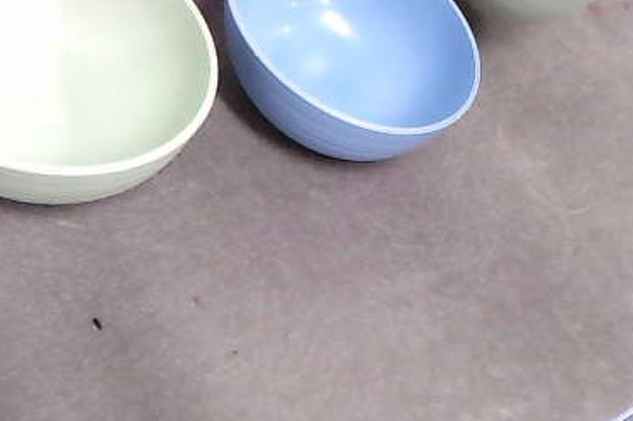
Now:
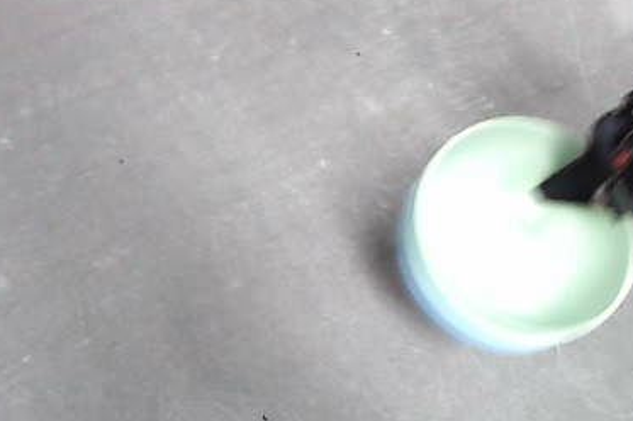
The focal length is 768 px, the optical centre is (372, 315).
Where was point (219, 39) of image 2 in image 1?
out of view
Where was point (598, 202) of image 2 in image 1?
out of view
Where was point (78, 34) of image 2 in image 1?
out of view
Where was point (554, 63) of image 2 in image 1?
out of view
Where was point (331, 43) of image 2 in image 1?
out of view
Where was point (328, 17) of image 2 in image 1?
out of view
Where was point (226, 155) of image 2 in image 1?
out of view
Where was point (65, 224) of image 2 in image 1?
out of view
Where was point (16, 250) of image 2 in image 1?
out of view
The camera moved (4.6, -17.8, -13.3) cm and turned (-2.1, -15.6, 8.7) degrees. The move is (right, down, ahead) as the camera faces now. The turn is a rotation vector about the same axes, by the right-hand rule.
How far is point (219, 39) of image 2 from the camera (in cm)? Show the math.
In image 1: out of view, so can't triangulate
Depth by eye ≈ 67.6 cm
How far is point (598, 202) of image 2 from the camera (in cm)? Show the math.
In image 1: out of view, so can't triangulate
Depth by eye ≈ 50.9 cm
